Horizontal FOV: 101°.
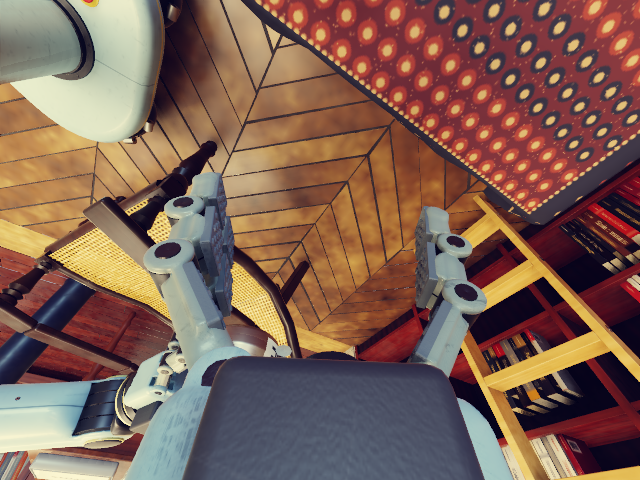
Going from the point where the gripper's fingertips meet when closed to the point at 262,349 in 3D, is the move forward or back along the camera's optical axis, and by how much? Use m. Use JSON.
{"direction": "forward", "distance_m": 0.115}

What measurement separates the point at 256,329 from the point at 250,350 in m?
0.022

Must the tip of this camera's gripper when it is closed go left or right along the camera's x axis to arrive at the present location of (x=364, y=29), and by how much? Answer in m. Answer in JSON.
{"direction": "right", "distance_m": 0.039}

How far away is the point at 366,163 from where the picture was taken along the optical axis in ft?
3.599

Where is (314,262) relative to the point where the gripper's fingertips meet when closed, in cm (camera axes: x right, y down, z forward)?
(-3.2, 13.7, 131.4)

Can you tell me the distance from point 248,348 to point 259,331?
0.067ft

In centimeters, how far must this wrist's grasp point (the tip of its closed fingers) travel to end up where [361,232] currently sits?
119.6

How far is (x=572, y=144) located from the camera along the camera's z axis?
310mm

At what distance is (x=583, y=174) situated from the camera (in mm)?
333

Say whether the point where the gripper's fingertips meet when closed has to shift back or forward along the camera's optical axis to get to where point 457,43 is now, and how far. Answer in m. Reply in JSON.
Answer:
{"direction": "forward", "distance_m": 0.107}

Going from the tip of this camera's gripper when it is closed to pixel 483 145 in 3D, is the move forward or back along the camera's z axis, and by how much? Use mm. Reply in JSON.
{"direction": "forward", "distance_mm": 167}

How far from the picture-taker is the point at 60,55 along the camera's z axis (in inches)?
23.31

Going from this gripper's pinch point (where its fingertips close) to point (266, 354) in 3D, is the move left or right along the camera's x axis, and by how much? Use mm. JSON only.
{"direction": "left", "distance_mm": 55}

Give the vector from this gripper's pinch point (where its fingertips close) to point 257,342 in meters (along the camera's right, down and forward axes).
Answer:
(-0.064, 0.114, 0.116)

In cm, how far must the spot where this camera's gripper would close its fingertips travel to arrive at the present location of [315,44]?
20.7

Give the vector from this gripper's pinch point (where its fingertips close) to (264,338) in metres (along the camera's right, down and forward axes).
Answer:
(-0.059, 0.113, 0.124)

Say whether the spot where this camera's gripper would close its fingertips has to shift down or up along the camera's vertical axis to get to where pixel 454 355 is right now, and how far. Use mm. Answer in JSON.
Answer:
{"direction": "down", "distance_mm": 49}

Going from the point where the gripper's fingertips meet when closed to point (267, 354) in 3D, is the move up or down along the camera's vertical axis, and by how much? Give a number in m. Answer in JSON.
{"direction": "down", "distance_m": 0.126}

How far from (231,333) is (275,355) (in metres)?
0.051

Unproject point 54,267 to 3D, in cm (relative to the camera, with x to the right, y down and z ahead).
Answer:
(-89.9, 9.3, 89.7)
